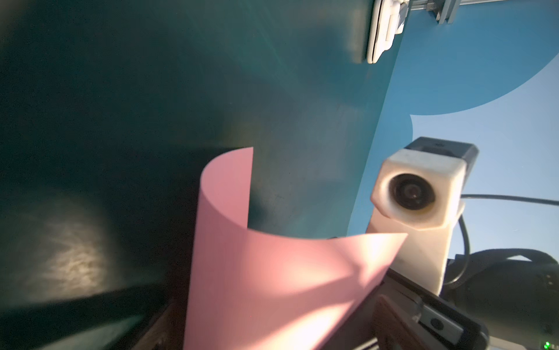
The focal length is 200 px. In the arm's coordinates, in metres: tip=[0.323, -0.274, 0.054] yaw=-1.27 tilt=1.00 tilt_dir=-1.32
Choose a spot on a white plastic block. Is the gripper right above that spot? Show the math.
White plastic block: at (381, 30)
Where the gripper would land: (210, 263)
Gap right in the image ≈ 0.265 m
Gap up in the image ≈ 0.132 m
Image right, in the arm's axes = (cos(yaw), sin(yaw)) = (cos(-1.27), sin(-1.27)) = (0.296, -0.955)
Image up, in the arm's axes = (-sin(yaw), cos(yaw)) = (0.955, 0.296)
Move = gap right × image right + gap up × image up = 0.265 × (0.296, -0.955) + 0.132 × (0.955, 0.296) = (0.205, -0.214) m
New position = tip + move = (0.323, -0.274) + (0.205, -0.214) = (0.528, -0.488) m
Length of the move = √(0.205² + (-0.214)²) = 0.296 m
Lined up (within 0.02 m)? 0.296 ≥ 0.02, so no
